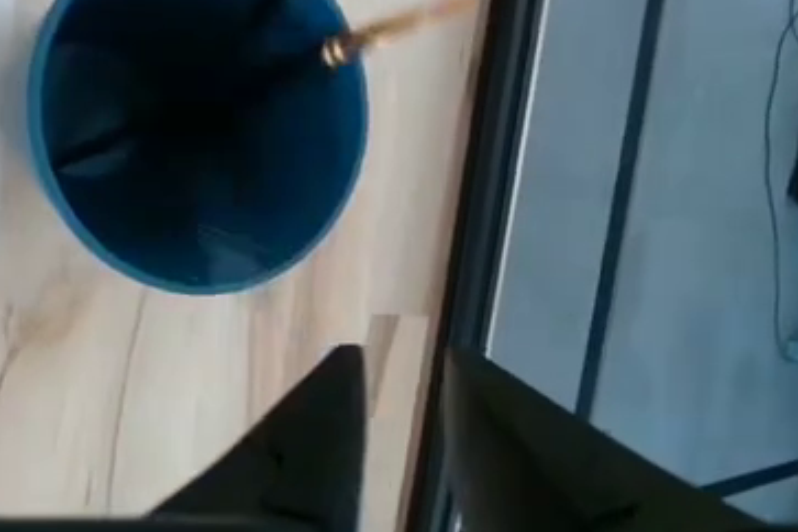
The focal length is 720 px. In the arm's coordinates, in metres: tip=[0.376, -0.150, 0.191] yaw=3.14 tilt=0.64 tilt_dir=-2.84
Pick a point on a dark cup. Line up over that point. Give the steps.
Dark cup: at (262, 133)
Spot straight below the gripper: (191, 282)
Offset right in the image ≈ 0.037 m
Offset up in the image ≈ 0.035 m
Image right, in the arm's axes = (cos(yaw), sin(yaw)) = (cos(3.14), sin(3.14)) = (-1.000, 0.002)
Image up, in the arm's axes = (-sin(yaw), cos(yaw)) = (-0.002, -1.000)
Move = offset right × image right + offset up × image up = 0.037 × (-1.000, 0.002) + 0.035 × (-0.002, -1.000) = (-0.037, -0.035) m
Goal = tip + move = (0.376, -0.150) + (-0.037, -0.035) = (0.339, -0.185) m
Length of the move = √((-0.037)² + (-0.035)²) = 0.051 m
Already lined up (within 0.02 m)? 0.051 ≥ 0.02, so no
